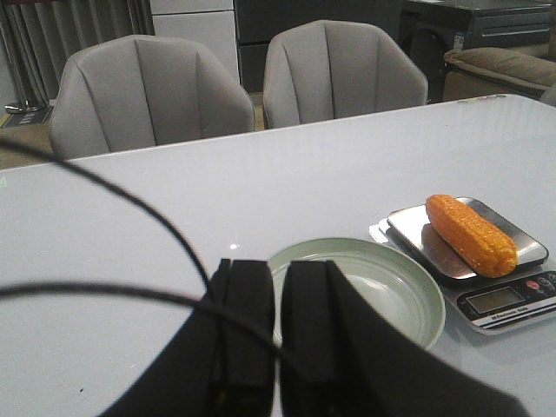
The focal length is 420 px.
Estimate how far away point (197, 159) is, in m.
0.844
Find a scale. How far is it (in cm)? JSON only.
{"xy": [516, 300], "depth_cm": 43.2}
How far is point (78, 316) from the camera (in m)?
0.478
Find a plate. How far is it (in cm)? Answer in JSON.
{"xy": [393, 282], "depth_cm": 48.3}
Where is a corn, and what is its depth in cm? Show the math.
Location: (489, 251)
Opposite edges: (454, 250), (485, 219)
Apparent span = sqrt((485 - 454)^2 + (250 - 219)^2) = 44 px
Real span: about 4.6 cm
Depth = focal length * real span / apparent span = 420 * 4.6 / 44 = 43.9 cm
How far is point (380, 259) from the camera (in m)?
0.507
